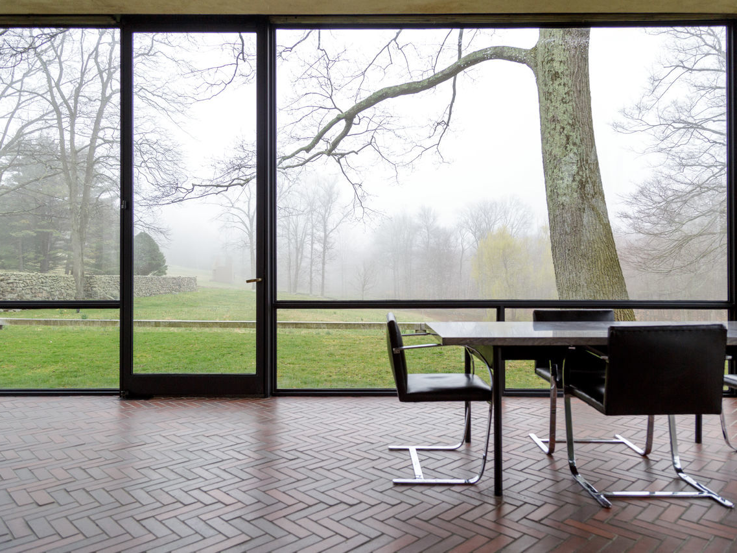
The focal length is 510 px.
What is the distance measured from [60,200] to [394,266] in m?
3.53

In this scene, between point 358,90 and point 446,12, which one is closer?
point 446,12

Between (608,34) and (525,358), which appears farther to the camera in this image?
(608,34)

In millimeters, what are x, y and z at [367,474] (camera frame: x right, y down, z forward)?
(-7, 1151, 2944)

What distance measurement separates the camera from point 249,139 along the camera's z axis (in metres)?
5.04

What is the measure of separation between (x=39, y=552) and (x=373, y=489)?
4.97 feet

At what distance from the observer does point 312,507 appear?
2.51 m

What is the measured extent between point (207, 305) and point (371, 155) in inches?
97.4

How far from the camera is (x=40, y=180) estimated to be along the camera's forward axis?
205 inches

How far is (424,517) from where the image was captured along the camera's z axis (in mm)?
2409

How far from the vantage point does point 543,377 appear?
11.3 ft

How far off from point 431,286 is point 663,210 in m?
2.63

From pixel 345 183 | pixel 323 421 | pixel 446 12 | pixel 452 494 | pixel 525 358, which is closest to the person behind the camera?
pixel 452 494

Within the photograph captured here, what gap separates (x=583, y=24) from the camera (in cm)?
497

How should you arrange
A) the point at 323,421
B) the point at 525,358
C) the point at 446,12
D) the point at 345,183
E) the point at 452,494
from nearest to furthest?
the point at 452,494, the point at 525,358, the point at 323,421, the point at 446,12, the point at 345,183

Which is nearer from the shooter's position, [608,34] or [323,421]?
[323,421]

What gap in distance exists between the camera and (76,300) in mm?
5036

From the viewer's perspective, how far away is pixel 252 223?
5029 millimetres

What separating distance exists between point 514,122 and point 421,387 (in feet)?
14.0

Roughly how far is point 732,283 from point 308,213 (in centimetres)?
436

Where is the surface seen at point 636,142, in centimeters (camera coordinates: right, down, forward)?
(294, -147, 552)

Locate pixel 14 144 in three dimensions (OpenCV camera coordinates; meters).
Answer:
(-3.62, -1.35, 5.22)

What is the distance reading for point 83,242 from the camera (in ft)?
16.7
